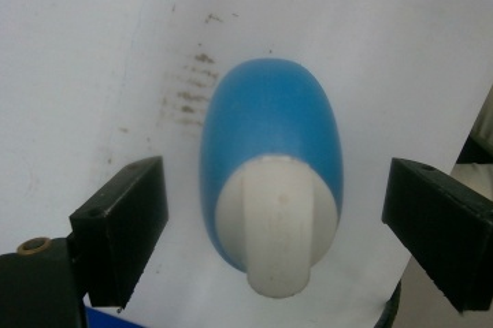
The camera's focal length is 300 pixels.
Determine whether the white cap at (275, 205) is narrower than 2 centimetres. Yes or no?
No.

